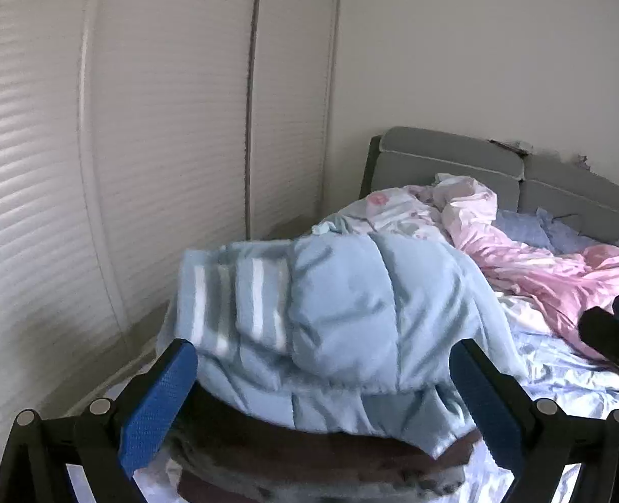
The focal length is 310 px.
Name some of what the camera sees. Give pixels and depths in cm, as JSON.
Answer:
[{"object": "blue pants", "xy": [352, 315], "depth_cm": 17.6}]

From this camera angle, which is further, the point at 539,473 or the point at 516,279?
the point at 516,279

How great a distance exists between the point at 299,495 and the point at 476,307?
0.829 ft

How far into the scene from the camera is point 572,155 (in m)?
1.414

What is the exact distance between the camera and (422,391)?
7.66 inches

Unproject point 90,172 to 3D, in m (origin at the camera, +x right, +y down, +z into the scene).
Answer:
(-0.668, -0.238, 0.755)

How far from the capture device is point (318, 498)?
0.246m

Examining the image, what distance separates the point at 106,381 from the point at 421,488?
1.175 m

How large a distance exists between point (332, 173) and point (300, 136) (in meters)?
0.474

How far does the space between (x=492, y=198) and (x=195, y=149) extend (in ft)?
3.928

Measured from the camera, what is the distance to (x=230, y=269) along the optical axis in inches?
7.58

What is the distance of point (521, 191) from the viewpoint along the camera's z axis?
4.813ft

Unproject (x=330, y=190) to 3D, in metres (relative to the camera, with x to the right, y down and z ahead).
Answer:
(0.156, -0.454, 2.296)

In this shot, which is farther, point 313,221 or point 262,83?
point 313,221

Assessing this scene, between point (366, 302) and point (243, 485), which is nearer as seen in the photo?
point (366, 302)

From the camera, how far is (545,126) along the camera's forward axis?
4.751 feet

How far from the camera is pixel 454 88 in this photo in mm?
1648

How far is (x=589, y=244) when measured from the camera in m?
1.158
